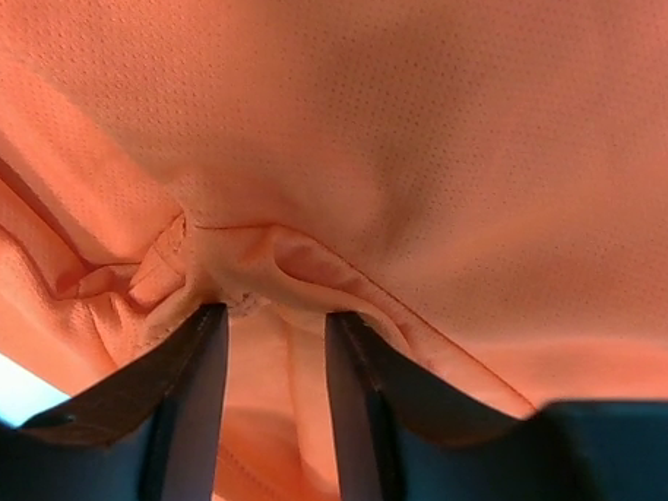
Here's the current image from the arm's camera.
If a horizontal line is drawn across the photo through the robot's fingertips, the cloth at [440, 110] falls above it.
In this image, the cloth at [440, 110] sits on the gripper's right.
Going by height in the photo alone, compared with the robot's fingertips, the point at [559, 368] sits lower.
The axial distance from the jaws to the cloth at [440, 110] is 0.007 m.
